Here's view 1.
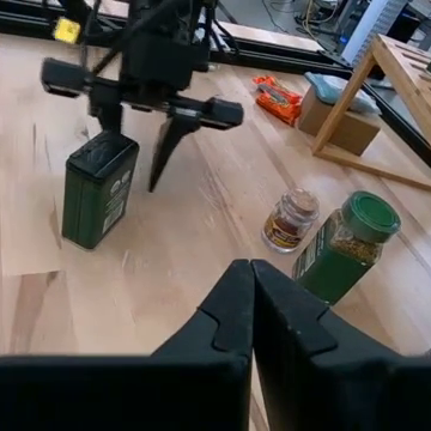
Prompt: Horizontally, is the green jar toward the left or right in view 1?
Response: right

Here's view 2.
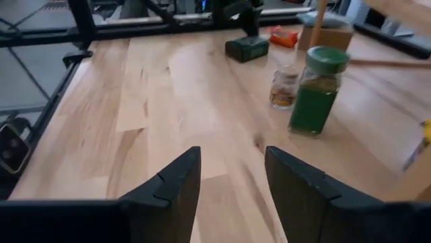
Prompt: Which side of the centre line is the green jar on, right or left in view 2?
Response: right

